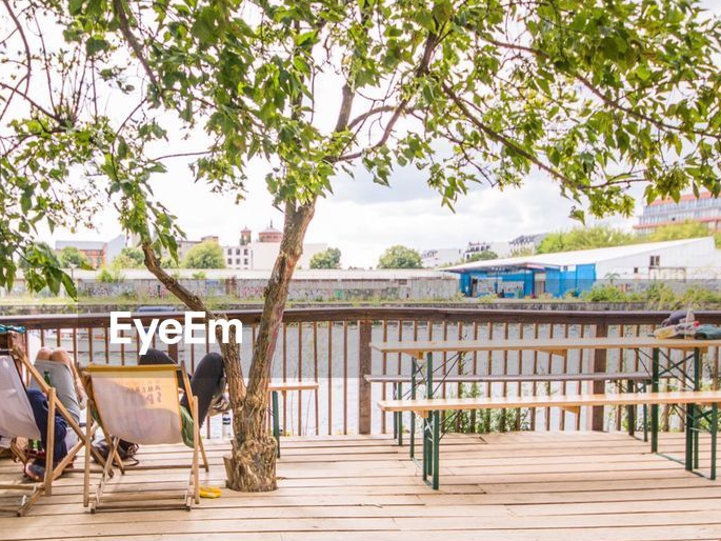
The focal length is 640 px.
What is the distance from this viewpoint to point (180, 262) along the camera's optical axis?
8.87 ft

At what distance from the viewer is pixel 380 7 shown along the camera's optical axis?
3181mm

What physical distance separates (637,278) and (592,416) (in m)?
26.1

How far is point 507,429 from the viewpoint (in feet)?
17.9

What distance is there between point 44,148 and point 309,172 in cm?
169

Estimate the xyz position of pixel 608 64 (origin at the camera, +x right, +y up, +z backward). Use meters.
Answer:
(1.00, 0.83, -2.88)

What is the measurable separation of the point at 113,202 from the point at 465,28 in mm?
1863

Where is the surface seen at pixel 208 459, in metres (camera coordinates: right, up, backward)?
(-1.08, -1.35, -4.38)

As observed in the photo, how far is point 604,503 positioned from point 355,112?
267 centimetres

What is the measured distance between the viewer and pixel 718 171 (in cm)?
276

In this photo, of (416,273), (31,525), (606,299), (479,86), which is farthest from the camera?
(416,273)

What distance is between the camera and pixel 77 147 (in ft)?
9.51

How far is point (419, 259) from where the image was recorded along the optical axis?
52152 millimetres

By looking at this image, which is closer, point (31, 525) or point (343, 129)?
point (31, 525)

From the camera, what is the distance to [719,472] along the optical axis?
13.9 feet

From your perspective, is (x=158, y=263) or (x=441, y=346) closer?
(x=158, y=263)

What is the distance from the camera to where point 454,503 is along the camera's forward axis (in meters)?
3.48

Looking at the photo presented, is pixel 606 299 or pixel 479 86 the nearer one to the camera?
pixel 479 86

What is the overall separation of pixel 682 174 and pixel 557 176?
45.8 inches

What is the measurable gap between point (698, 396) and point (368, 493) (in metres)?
2.04

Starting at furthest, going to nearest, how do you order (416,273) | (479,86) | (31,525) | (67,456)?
1. (416,273)
2. (479,86)
3. (67,456)
4. (31,525)

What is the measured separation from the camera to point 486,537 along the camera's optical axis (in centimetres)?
298

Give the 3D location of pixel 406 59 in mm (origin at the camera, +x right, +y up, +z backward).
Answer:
(181, 895, -2896)
